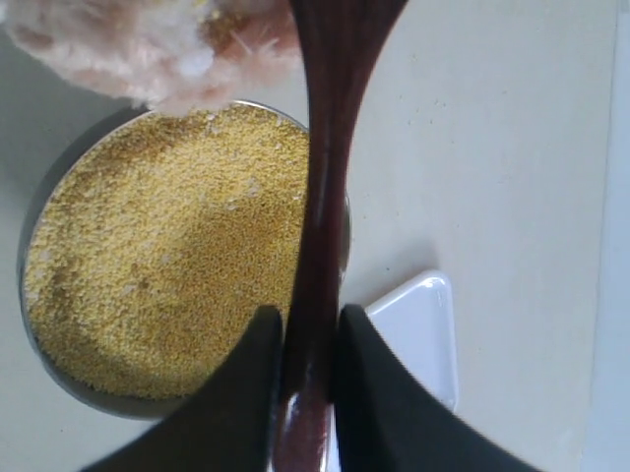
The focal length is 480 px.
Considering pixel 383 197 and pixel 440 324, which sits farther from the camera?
pixel 440 324

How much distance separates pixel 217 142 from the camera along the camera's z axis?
0.683 ft

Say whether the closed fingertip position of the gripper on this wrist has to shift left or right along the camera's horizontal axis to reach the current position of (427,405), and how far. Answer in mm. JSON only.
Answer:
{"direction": "right", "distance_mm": 18}

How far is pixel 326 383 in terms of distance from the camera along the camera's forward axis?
104mm

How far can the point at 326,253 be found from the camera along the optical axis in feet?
0.34

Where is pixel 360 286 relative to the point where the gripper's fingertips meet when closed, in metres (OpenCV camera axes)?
(0.038, 0.024, 0.260)

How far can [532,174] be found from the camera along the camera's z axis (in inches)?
18.56

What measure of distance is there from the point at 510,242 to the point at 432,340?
128mm

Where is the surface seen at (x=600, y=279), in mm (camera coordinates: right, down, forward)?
(361, 81, 614)

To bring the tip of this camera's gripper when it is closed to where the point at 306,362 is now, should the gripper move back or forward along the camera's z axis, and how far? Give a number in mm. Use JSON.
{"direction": "back", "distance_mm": 18}

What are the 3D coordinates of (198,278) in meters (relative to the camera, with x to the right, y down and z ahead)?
(-0.056, 0.031, 0.238)

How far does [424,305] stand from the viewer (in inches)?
16.96

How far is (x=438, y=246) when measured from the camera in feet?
1.39

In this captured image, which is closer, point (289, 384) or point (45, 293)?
point (289, 384)

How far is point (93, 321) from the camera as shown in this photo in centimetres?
20.1

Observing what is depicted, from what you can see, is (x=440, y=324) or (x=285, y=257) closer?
(x=285, y=257)

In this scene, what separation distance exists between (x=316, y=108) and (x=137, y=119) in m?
0.11

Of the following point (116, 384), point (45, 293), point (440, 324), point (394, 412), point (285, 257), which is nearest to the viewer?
point (394, 412)

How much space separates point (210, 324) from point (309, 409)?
14.9 centimetres

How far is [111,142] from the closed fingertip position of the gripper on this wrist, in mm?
116

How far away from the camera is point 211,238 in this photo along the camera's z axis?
0.786ft

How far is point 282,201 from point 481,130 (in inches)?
9.37

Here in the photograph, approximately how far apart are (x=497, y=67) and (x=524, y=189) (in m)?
0.13

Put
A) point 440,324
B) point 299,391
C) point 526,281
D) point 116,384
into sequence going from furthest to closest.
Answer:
point 526,281, point 440,324, point 116,384, point 299,391

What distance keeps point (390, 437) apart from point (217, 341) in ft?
0.62

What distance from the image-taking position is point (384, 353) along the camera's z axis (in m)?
0.09

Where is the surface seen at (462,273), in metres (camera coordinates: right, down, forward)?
(0.140, 0.055, 0.455)
